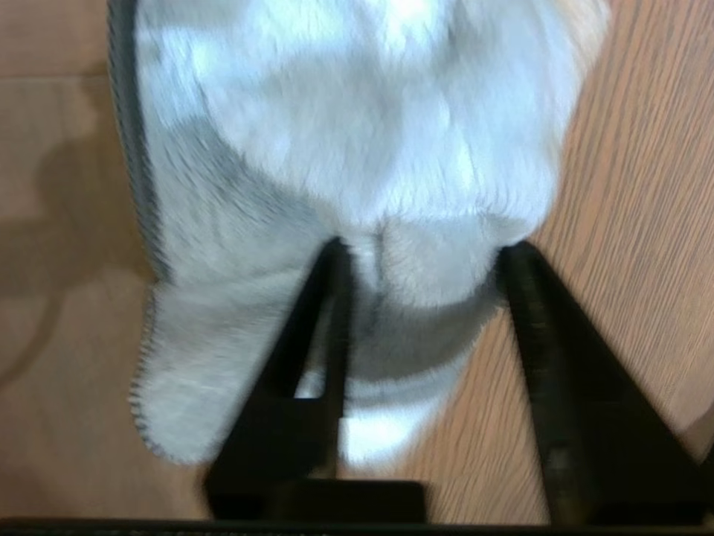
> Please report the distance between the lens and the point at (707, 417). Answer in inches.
Roughly 16 in.
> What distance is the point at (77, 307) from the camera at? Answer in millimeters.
That's 217 mm.
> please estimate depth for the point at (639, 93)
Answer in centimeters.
23 cm from the camera.
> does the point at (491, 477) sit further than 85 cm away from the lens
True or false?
False.
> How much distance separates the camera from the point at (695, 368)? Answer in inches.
14 in from the camera.
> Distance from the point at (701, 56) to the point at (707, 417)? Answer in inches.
~13 in
